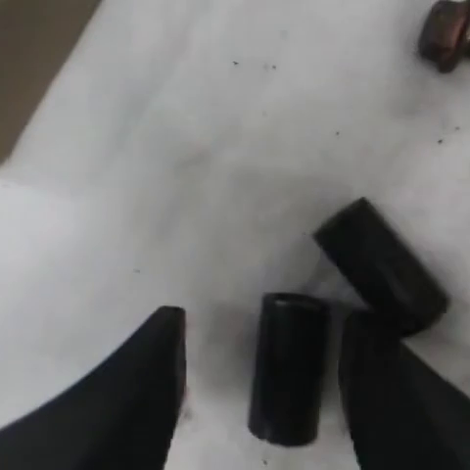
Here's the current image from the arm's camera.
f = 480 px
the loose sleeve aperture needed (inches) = 0.7
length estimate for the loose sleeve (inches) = 1.4
